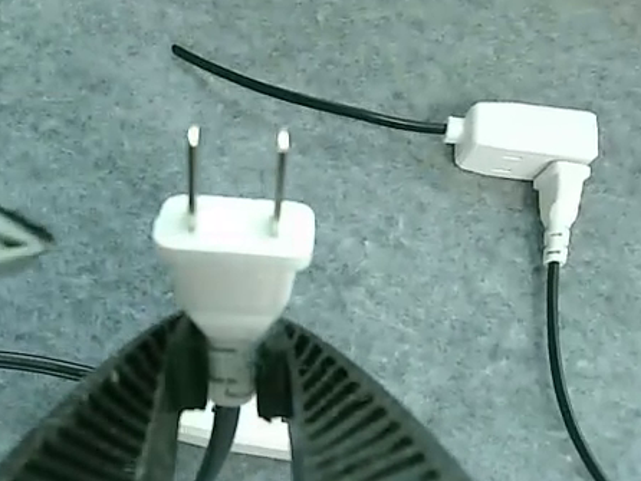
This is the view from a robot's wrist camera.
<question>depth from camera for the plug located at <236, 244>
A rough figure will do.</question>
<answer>10 cm</answer>
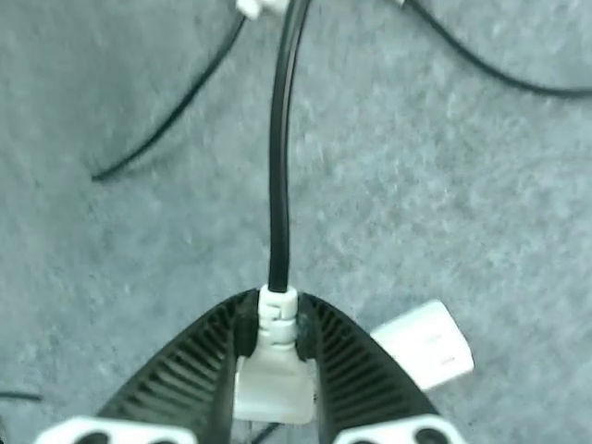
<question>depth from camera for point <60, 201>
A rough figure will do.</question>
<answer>24 cm</answer>
